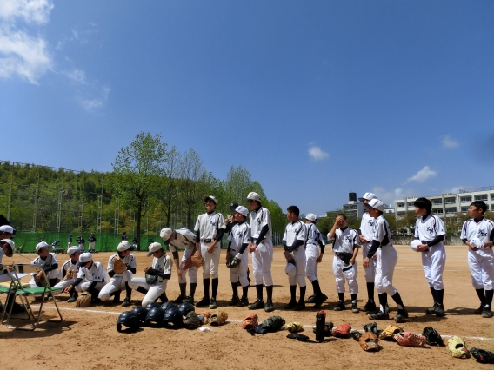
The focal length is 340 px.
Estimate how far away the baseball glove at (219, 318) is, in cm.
554.7
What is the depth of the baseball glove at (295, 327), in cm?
504.7
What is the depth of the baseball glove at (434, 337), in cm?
446.3
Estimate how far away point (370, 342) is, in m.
4.316
